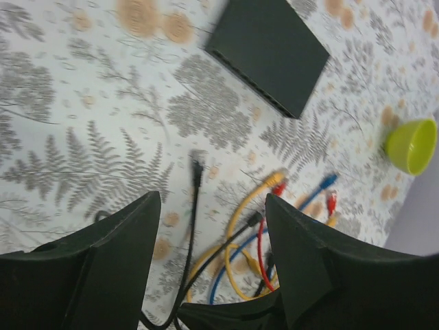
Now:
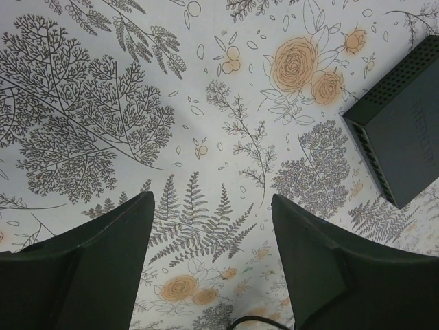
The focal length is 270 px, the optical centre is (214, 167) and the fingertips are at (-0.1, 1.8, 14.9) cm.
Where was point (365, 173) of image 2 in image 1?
[255, 97]
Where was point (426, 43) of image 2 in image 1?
out of view
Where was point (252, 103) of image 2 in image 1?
[114, 52]
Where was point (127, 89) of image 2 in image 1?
out of view
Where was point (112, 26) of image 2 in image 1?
out of view
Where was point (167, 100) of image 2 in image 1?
[38, 62]
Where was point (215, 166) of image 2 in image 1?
[106, 113]
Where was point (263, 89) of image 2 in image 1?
[119, 38]
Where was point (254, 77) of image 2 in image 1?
[106, 30]
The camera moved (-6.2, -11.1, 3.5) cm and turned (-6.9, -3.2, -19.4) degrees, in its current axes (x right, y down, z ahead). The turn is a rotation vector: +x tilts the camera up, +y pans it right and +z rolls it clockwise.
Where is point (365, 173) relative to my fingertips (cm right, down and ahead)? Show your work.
In image 1: (255, 97)
Lens distortion: small
Corrected for the turn = (255, 97) rotated by (6.9, 3.2, 19.4) degrees = (300, 82)
Disparity in y = 82 - 173 = -91 px
Pixels from centre = 82 - 167 = -85 px
Depth = (focal length * move down - pixels from centre * move ahead) / disparity = (270 * (-11.1) - (-85) * 3.5) / (-91) = (-2997 - (-297.5)) / (-91) = -2699.5 / (-91) = 29.7 cm
Right of the camera ≈ 16.8 cm
Down from the camera ≈ 0.7 cm
From the fingertips = (right, down, depth) - fingertips = (16.8, 0.7, 29.7) - (-0.1, 1.8, 14.9) = (16.9, -1.1, 14.8) cm
Would closing now pinch that exact spot? no
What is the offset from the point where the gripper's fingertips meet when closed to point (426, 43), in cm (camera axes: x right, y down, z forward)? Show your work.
In image 1: out of view, so can't triangulate
Depth ≈ 22.6 cm
Right of the camera ≈ 18.1 cm
Down from the camera ≈ -10.5 cm
From the fingertips = (right, down, depth) - fingertips = (18.1, -10.5, 22.6) - (-0.1, 1.8, 14.9) = (18.2, -12.3, 7.7) cm
Would closing now pinch that exact spot? no
